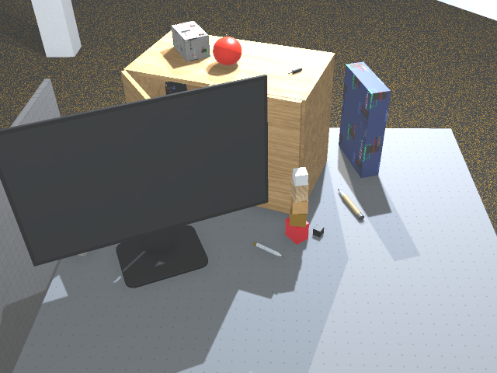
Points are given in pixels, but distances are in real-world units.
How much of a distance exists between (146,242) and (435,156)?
3.152ft

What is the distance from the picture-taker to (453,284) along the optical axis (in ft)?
4.531

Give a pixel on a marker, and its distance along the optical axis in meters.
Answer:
(352, 206), 1.599 meters

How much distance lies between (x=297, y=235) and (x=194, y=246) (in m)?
0.278

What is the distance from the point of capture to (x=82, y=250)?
4.502ft

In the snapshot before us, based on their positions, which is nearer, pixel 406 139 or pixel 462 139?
pixel 406 139

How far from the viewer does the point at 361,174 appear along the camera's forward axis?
1.715 metres

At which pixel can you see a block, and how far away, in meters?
(299, 192), 1.407 meters

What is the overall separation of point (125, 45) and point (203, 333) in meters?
3.479

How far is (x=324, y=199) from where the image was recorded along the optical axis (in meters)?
1.651

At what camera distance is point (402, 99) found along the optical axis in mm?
3573

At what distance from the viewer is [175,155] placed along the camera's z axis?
1.308 meters

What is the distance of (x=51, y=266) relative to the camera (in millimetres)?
1934

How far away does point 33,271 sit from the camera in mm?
1794

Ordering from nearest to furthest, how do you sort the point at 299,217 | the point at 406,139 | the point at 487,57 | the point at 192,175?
the point at 192,175, the point at 299,217, the point at 406,139, the point at 487,57

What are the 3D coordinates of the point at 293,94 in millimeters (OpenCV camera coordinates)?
(114, -231, 1398)

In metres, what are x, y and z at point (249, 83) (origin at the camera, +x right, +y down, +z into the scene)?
(0.003, -0.234, 1.268)

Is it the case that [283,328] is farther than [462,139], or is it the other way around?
[462,139]

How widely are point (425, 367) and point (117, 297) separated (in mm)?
737
